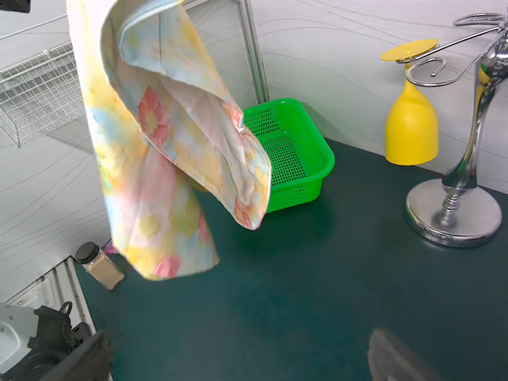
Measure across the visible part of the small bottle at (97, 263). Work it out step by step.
Physical size: about 11.0 cm
Edges: (80, 246), (117, 283)
Size in the image = sqrt((117 - 80)^2 + (283 - 246)^2) = 52 px
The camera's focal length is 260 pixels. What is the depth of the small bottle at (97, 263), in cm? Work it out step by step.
Distance = focal length * physical size / size in the image = 260 * 11.0 / 52 = 55.0 cm
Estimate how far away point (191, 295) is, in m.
0.530
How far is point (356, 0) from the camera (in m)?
0.513
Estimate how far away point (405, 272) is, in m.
0.456
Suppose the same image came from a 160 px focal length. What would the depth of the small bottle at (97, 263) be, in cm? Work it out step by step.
Distance = focal length * physical size / size in the image = 160 * 11.0 / 52 = 33.8 cm
